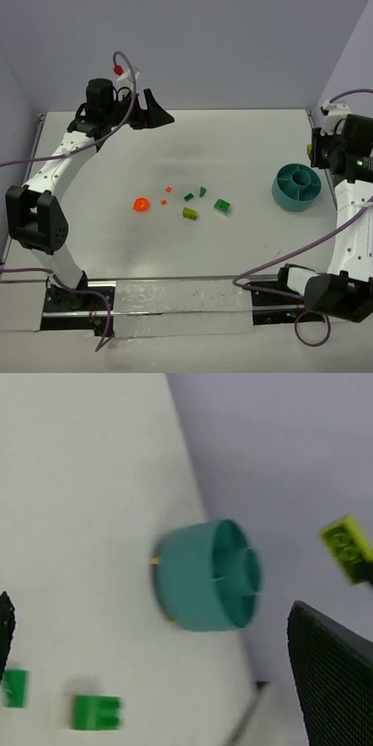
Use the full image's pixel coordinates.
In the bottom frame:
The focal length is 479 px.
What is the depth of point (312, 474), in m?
0.738
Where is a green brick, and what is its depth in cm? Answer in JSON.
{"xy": [96, 713], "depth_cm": 45.8}
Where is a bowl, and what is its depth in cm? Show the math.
Pixel: (205, 574)
Edges: (152, 575), (260, 575)
Size in pixels = 260 - 152 = 108 px
Physical size: about 13.7 cm
Depth = focal length * physical size / size in pixels = 479 * 13.7 / 108 = 60.8 cm
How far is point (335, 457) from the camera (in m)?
0.712
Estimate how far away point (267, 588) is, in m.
0.843
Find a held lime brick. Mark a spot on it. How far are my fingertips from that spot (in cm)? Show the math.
Where the fingertips would meet: at (147, 607), depth: about 14.9 cm
Held lime brick: at (348, 546), depth: about 46.6 cm
Ahead = object depth - fingertip depth = 46.6 - 14.9 = 31.7 cm
Right of the fingertips: about 18.3 cm
Down from the fingertips: about -2.1 cm
Distance = sqrt(ahead^2 + right^2 + down^2) = sqrt(31.7^2 + 18.3^2 + (-2.1)^2) = 36.7 cm
